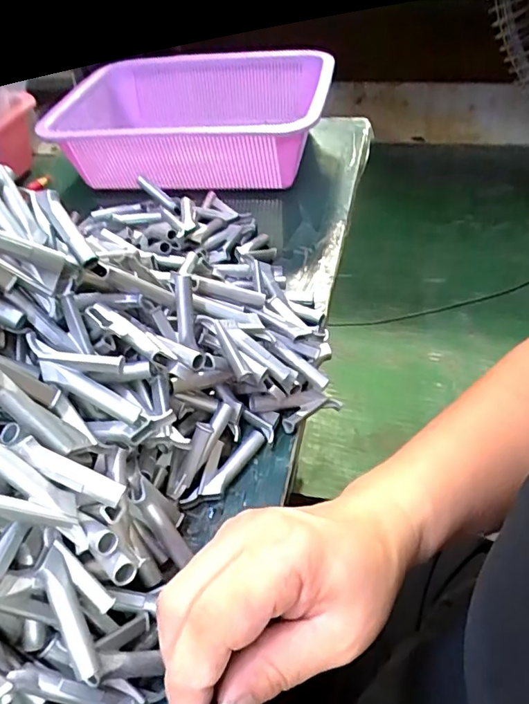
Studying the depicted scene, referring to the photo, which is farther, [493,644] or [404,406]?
[404,406]

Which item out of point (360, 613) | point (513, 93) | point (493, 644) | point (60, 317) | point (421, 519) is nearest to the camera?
point (493, 644)

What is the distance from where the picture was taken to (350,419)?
3.940 ft

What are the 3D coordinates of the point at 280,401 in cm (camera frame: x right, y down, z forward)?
(1.1, 3.3, 34.2)

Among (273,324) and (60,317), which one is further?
(273,324)

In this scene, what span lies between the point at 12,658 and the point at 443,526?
20.2 centimetres

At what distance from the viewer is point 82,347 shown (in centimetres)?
26.6

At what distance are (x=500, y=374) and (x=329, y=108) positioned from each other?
175.4 centimetres

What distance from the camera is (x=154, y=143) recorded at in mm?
508

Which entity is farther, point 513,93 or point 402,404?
point 513,93

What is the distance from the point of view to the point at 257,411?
0.338m

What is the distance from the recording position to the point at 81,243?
0.914ft

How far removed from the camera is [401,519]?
9.13 inches

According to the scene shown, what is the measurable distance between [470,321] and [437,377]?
0.223m

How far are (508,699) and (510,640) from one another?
16mm

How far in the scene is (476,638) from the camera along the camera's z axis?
177 millimetres

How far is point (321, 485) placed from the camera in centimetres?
109.1

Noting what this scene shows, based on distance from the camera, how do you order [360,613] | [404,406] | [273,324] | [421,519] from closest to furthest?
[360,613]
[421,519]
[273,324]
[404,406]

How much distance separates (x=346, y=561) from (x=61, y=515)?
11.7cm

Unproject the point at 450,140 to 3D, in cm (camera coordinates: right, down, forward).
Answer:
(67.9, -77.6, 189.1)

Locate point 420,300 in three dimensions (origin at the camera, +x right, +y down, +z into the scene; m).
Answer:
(0.441, -0.146, 1.460)

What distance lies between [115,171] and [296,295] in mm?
265

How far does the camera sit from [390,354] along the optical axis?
130.6 cm
